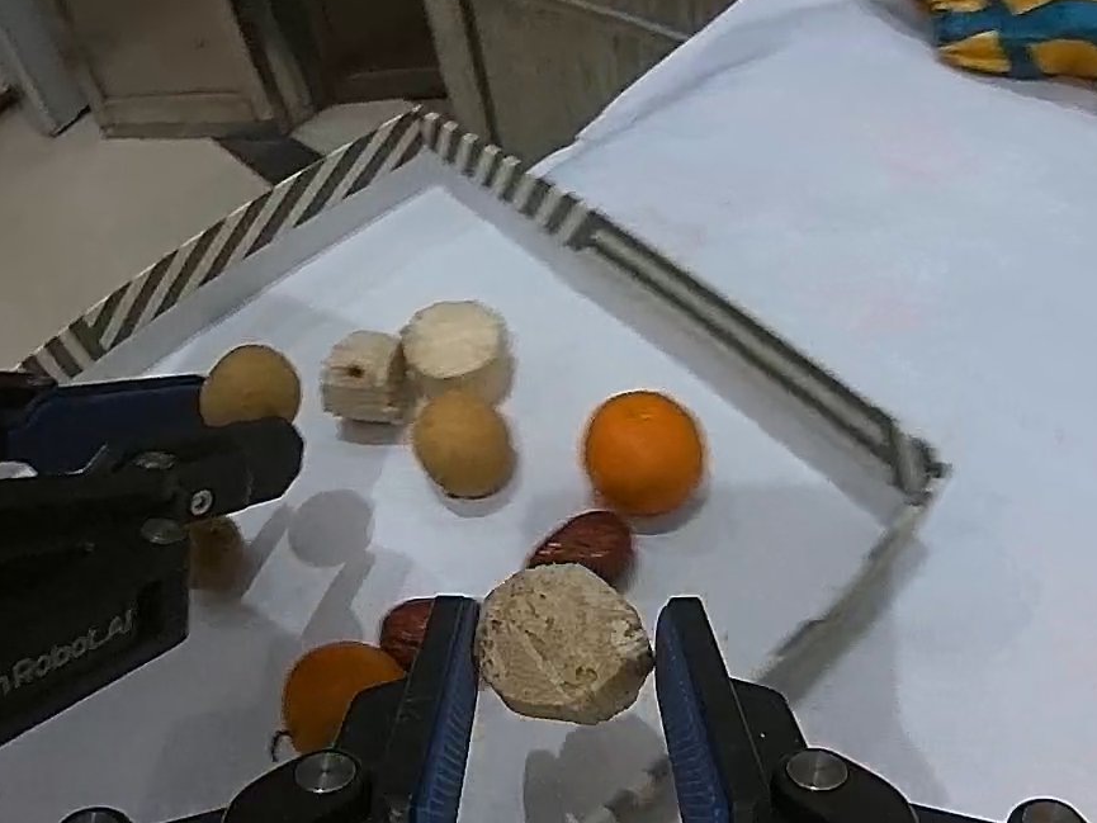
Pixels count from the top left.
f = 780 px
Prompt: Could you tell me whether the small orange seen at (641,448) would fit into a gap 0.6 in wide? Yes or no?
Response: no

